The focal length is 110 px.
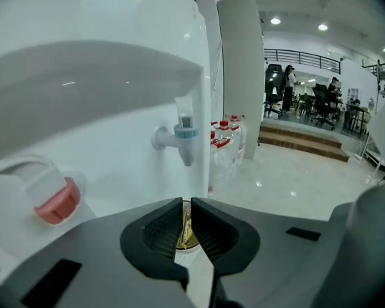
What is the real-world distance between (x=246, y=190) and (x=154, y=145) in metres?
0.992

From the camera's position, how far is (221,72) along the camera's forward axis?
1008mm

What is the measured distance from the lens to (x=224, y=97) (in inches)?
44.74

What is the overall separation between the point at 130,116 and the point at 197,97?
11.1 centimetres

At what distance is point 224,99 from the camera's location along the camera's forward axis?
1.146 meters

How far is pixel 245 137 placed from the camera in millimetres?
1110

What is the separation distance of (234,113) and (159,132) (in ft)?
4.046

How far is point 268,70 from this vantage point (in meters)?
1.915

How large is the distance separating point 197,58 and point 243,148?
1.193 metres

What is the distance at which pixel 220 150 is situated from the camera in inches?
22.92

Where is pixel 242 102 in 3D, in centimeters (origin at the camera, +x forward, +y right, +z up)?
(107.1, 55.1, 55.3)

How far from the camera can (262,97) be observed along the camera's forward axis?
36.86 inches

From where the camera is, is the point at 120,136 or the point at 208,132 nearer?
the point at 120,136

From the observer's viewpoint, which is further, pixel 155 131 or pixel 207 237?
pixel 155 131

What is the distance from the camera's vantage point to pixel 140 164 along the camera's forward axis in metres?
0.126

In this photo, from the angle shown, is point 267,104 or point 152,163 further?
point 267,104

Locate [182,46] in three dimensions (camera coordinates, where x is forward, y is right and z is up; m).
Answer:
(0.091, -0.010, 0.123)
